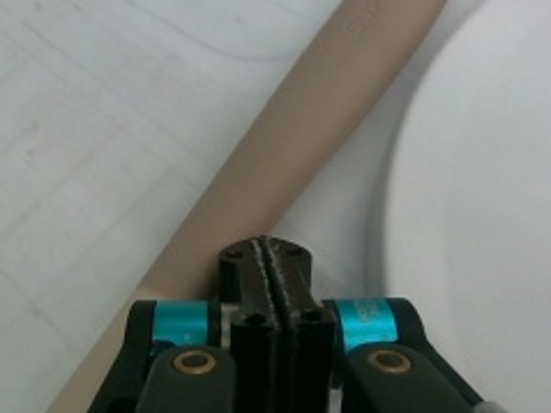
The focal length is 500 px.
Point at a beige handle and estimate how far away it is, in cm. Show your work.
Location: (356, 56)
Endpoints: (212, 182), (271, 227)
Size in pixels = sqrt((271 - 212)**2 + (227 - 182)**2) = 74 px
Physical size ~ 1.5 cm
Depth = focal length * physical size / size in pixels = 500 * 1.5 / 74 = 10.1 cm
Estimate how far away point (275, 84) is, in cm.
13.4
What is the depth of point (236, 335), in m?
0.07
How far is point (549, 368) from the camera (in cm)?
9.2
